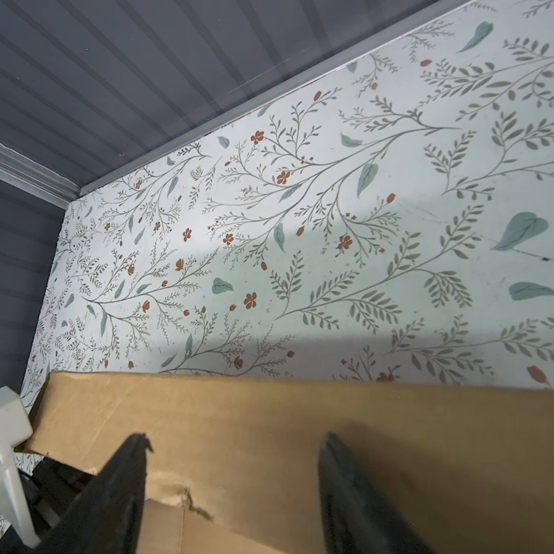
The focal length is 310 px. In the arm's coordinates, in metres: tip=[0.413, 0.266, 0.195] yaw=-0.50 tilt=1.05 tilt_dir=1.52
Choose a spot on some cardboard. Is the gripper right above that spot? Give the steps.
Cardboard: at (510, 471)
Spot straight below the gripper: (257, 447)
Offset right in the image ≈ 0.066 m
Offset up in the image ≈ -0.003 m
Image right, in the arm's axes = (cos(yaw), sin(yaw)) = (cos(-0.50), sin(-0.50)) = (0.878, -0.479)
Image up, in the arm's axes = (-sin(yaw), cos(yaw)) = (0.479, 0.878)
Move = offset right × image right + offset up × image up = 0.066 × (0.878, -0.479) + (-0.003) × (0.479, 0.878) = (0.057, -0.034) m
Goal = tip + move = (0.413, 0.266) + (0.057, -0.034) = (0.470, 0.232) m
Distance to move = √(0.057² + (-0.034)²) = 0.066 m
Lined up (within 0.02 m)? 0.066 ≥ 0.02, so no
